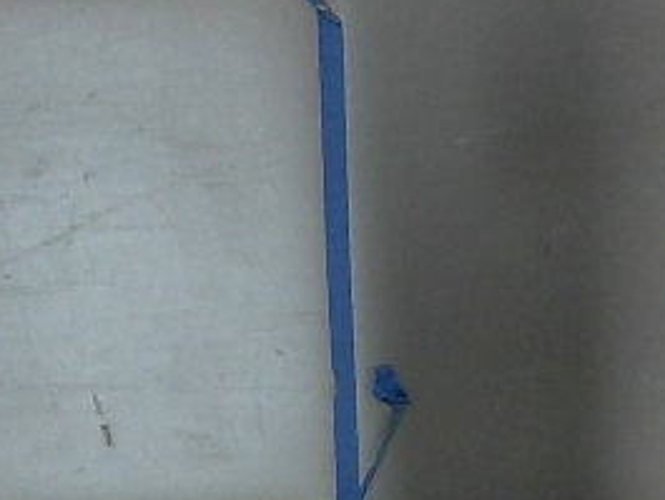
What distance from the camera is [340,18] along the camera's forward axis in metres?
0.46

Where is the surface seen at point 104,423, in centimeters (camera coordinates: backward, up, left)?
(-49.7, -7.3, 9.6)

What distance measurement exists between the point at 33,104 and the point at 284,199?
0.11 metres

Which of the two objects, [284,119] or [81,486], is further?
[81,486]

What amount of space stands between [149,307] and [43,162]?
0.07m

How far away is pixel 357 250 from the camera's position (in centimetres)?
48.2

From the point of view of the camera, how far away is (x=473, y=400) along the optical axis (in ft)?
1.62

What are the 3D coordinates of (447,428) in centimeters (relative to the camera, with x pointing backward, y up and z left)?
(-49.7, -7.7, -5.0)

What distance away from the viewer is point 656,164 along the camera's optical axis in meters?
0.47

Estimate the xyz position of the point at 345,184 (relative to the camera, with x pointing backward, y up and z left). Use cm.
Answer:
(-47.7, 2.7, -0.5)

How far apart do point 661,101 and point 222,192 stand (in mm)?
183

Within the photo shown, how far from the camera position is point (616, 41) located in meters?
0.47

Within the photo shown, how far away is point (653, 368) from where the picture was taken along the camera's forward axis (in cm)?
49.2

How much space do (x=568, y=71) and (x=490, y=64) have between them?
3.2 cm

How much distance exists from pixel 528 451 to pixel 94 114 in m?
0.23

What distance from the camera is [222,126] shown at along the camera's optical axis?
0.47 metres

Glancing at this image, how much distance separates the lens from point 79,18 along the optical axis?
465 mm

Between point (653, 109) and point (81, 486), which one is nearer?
point (653, 109)

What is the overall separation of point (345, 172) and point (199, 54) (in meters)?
0.07

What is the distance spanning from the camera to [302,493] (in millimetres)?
503
